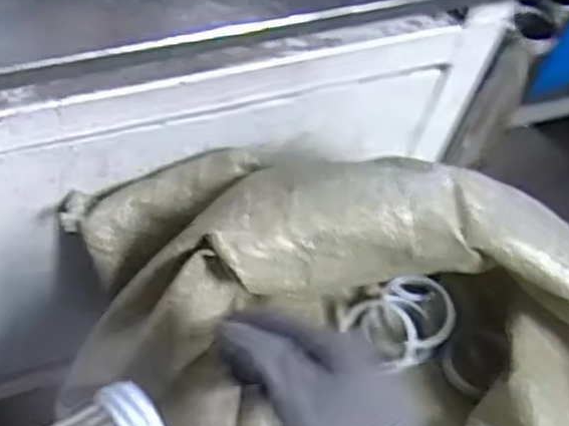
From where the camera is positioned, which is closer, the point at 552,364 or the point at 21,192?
the point at 21,192

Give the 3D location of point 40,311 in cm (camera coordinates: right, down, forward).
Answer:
(-22.6, 9.1, 69.3)

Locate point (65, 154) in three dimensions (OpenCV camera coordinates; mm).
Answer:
(-159, -42, 546)

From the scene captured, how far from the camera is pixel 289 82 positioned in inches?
23.48

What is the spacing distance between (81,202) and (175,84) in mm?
122

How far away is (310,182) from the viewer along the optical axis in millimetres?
542

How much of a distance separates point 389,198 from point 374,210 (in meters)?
0.01

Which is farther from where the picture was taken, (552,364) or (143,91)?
(552,364)

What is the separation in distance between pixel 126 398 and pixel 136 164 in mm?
291

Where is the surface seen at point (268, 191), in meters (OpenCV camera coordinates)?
(-0.013, -0.015, 0.543)

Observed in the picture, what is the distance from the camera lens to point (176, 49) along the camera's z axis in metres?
0.52

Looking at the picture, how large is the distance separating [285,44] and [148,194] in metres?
0.15

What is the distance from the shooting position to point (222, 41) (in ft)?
1.76

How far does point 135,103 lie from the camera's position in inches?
21.25

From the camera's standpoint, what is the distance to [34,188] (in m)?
0.56

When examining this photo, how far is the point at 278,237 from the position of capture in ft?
1.75

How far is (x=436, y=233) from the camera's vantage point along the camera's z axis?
1.792ft

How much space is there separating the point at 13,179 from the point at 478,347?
41.2 cm

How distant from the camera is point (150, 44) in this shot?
0.51m

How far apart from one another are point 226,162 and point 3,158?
0.539 feet
